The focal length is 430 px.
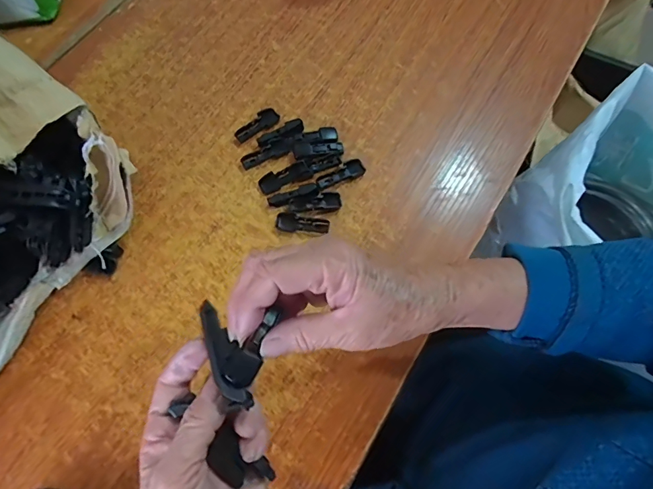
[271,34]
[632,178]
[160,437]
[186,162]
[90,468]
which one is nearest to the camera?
[160,437]

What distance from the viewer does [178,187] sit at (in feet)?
1.416

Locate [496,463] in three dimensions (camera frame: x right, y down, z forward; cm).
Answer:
(12.3, 15.9, 30.9)

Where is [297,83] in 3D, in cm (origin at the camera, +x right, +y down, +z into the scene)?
(-3.3, -18.1, 48.0)

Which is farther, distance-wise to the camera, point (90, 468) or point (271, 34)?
point (271, 34)

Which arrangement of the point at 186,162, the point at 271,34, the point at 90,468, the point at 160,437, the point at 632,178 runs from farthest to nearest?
the point at 632,178 → the point at 271,34 → the point at 186,162 → the point at 90,468 → the point at 160,437

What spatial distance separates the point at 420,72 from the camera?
48.5 centimetres

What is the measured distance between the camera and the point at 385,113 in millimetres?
465

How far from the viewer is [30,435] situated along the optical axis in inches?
13.66

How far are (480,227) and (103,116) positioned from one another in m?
0.414

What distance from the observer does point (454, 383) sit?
0.406 m

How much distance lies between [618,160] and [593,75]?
1.117 ft

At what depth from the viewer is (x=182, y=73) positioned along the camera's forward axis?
482 millimetres

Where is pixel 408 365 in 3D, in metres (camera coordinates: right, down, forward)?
(0.071, 0.106, 0.373)

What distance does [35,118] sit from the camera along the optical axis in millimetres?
358

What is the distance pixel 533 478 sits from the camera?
287mm

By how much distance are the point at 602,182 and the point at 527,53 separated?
0.262 meters

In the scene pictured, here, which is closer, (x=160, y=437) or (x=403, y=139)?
(x=160, y=437)

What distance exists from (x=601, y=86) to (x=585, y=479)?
0.856m

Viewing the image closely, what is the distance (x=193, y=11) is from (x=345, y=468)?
0.521 meters

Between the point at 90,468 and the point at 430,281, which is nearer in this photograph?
the point at 430,281

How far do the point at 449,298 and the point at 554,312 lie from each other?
0.253 feet

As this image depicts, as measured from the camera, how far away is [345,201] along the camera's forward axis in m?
0.429
